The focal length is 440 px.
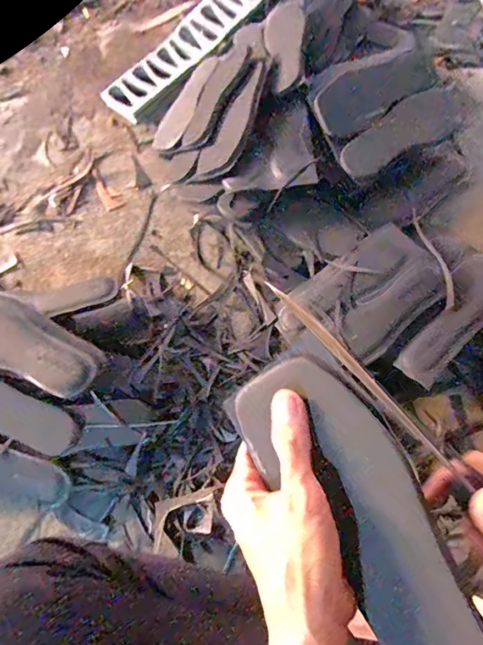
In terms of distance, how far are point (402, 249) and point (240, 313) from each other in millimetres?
287

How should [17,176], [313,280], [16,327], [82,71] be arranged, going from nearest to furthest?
[16,327] < [313,280] < [17,176] < [82,71]

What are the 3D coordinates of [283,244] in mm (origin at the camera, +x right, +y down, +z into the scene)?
(78, -127, 755)

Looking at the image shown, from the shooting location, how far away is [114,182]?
2.975 ft

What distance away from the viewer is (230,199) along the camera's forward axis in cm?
77.3

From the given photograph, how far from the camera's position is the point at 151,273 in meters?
0.81

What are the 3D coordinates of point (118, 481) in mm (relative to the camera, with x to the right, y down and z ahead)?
(-173, 237, 648)

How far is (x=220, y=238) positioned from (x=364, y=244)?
0.852 ft

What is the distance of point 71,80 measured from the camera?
40.14 inches

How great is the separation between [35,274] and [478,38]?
102.1 centimetres

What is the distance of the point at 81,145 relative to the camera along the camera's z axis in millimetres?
952

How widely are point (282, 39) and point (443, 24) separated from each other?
1.242ft

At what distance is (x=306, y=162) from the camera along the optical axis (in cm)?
73.4

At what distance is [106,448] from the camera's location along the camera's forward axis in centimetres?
65.4

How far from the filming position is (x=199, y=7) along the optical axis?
3.281 feet

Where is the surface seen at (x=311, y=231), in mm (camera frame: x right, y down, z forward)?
(123, -147, 736)

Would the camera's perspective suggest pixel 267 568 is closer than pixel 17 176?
Yes

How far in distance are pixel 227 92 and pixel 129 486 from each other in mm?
718

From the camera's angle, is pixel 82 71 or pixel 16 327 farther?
pixel 82 71

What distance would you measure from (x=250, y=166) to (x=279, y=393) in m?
0.58

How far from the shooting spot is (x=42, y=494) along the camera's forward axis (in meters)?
0.65

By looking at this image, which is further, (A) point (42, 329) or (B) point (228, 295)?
(B) point (228, 295)

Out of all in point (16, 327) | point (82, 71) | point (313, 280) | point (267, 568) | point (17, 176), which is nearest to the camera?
point (267, 568)
